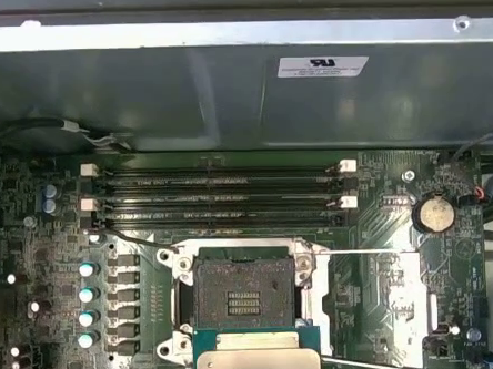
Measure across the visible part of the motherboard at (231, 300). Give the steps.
Actual size ≈ 28.0 cm
Endpoints: (14, 308), (485, 292)
Size in the image = √((485 − 14)² + (308 − 292)²) = 471 px
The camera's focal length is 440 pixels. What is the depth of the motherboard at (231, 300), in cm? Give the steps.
Depth = focal length × actual size ÷ size in the image = 440 × 28.0 ÷ 471 = 26.2 cm
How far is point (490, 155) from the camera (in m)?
0.28
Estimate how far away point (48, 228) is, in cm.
26.5
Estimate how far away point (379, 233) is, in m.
0.26
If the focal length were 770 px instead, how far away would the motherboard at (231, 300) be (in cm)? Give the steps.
Depth = focal length × actual size ÷ size in the image = 770 × 28.0 ÷ 471 = 45.8 cm
